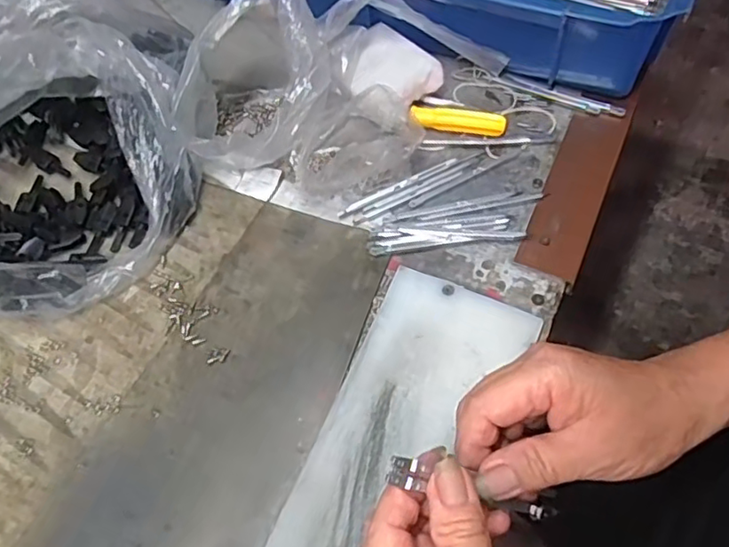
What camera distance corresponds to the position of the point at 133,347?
385 mm

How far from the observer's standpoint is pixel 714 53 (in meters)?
1.23

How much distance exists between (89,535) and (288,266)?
18.7cm

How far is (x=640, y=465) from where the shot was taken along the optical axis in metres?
0.26

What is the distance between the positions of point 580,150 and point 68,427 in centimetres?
37.5

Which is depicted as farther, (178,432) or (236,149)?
(236,149)

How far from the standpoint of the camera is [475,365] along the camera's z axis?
1.156 ft

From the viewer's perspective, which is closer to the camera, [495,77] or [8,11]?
[8,11]

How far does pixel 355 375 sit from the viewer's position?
358 mm

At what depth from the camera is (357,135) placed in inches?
17.44

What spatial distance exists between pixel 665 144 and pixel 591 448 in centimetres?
108.7

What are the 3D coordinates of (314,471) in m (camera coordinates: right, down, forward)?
(-0.026, 0.104, 0.327)

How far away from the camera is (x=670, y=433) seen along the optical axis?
260 millimetres

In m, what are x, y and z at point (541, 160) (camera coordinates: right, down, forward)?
(0.123, -0.079, 0.425)

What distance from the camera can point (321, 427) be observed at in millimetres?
345

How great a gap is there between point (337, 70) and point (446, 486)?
0.31 m

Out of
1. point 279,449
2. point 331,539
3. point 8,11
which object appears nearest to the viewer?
point 331,539

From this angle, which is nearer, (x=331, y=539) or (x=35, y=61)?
(x=331, y=539)

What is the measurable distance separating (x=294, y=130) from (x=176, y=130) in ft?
0.26

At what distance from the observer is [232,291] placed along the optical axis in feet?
1.30

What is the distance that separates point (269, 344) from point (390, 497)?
14.6cm

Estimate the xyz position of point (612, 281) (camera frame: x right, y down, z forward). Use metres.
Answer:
(0.422, 0.013, 1.052)

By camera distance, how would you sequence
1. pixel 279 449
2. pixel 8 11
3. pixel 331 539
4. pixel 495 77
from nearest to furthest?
pixel 331 539 < pixel 279 449 < pixel 8 11 < pixel 495 77
